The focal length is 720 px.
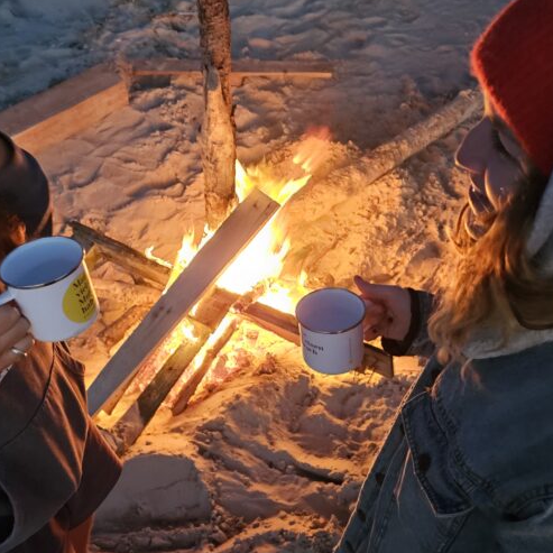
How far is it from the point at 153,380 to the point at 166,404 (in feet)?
1.39

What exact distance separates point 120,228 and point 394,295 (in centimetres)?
242

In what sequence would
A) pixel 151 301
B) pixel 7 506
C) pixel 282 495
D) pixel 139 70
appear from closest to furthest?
pixel 7 506 → pixel 282 495 → pixel 151 301 → pixel 139 70

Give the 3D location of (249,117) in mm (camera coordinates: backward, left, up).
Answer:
(-4926, 186, 1084)

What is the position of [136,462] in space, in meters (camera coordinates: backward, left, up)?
(-3.13, 0.62, -0.82)

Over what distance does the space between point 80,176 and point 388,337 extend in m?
2.94

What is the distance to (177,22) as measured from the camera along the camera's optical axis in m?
6.06

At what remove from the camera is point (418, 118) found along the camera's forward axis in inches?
193

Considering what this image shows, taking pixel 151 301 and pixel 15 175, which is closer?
pixel 15 175

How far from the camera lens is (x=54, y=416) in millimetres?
1929

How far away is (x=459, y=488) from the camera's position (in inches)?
59.3

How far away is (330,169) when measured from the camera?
438 centimetres

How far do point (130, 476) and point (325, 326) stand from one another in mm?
1369

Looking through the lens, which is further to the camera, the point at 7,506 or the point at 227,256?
the point at 227,256

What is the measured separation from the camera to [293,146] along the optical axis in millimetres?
4638

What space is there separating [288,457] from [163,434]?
24.0 inches

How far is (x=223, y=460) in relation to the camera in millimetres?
3169

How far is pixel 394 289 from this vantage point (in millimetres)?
2287

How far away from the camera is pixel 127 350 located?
3.15 metres

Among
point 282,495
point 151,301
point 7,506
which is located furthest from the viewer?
point 151,301

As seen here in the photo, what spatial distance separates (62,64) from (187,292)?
3405 mm

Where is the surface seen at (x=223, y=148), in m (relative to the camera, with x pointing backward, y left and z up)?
(-3.50, 0.26, 0.62)

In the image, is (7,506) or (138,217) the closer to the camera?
(7,506)
